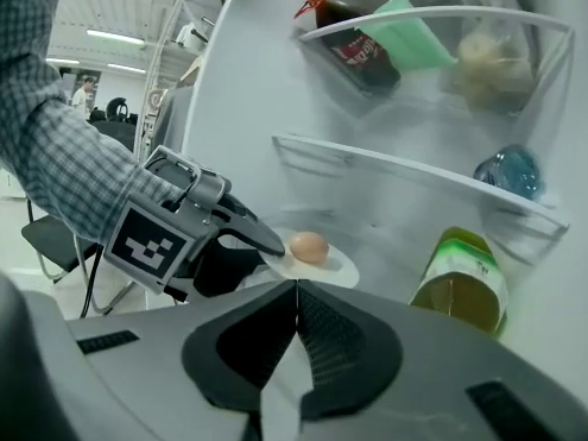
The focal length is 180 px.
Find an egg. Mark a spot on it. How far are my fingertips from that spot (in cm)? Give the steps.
Where the fingertips would meet: at (286, 282), depth ≈ 10.7 cm
Egg: at (308, 249), depth ≈ 23.3 cm
Forward = object depth − fingertip depth = 23.3 − 10.7 = 12.6 cm
Right of the fingertips ≈ 2.1 cm
Down from the fingertips ≈ 1.5 cm
Distance = √(forward² + right² + down²) = √(12.6² + 2.1² + 1.5²) = 12.9 cm
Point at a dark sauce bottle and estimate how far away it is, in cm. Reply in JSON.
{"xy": [351, 45], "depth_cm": 26.6}
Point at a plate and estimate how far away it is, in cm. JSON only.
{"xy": [335, 269], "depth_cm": 24.0}
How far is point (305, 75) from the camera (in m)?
0.319
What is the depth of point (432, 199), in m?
0.361
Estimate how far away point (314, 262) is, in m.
0.238
